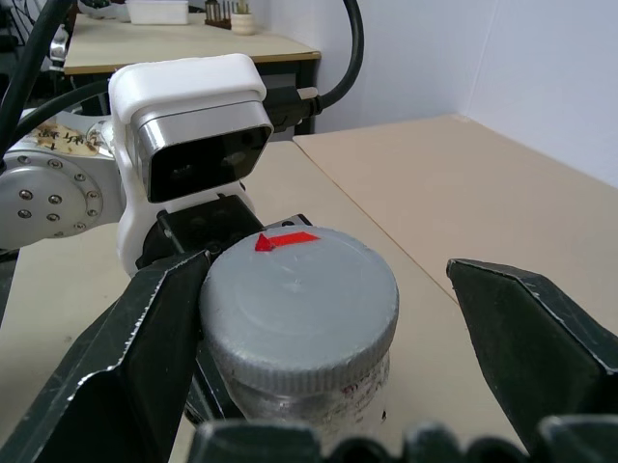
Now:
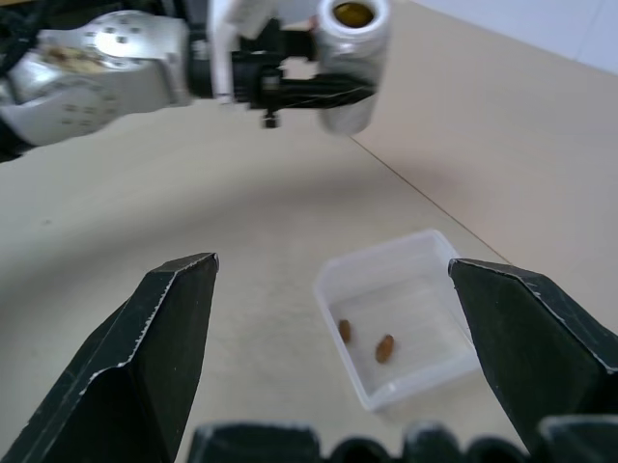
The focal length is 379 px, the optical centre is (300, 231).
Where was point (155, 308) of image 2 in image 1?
on the gripper
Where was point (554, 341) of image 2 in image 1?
on the gripper
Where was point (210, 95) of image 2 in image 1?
moved
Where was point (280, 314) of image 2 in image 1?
out of view
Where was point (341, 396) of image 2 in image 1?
out of view
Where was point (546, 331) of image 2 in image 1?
on the gripper
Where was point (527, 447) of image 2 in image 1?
on the gripper
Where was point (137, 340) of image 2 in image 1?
on the gripper
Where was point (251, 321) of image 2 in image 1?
out of view
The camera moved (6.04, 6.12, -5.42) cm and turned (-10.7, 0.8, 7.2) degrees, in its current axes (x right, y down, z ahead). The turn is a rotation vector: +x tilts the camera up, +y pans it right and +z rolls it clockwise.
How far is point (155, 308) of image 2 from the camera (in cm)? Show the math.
In image 1: it moves with the camera, so can't triangulate
Estimated depth ≈ 6.6 cm
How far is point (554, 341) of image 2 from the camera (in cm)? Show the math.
In image 1: it moves with the camera, so can't triangulate
Estimated depth ≈ 6.5 cm
